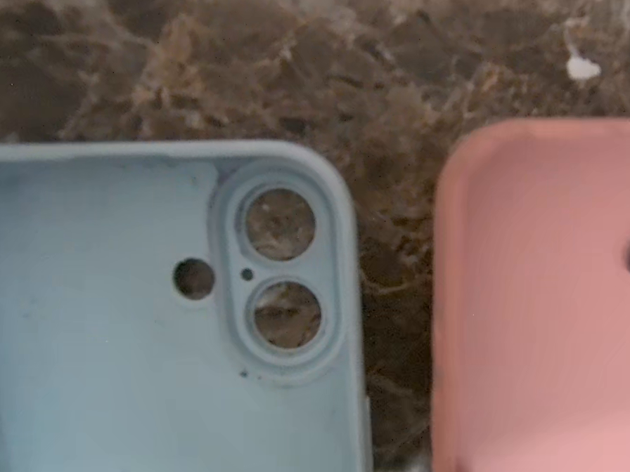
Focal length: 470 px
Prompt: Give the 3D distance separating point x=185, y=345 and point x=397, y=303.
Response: Roughly 4.3 cm

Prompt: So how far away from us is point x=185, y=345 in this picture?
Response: Roughly 10.3 cm

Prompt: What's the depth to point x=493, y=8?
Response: Roughly 9.1 cm

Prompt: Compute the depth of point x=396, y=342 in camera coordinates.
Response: Roughly 10.1 cm

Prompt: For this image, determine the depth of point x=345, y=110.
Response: Roughly 9.7 cm

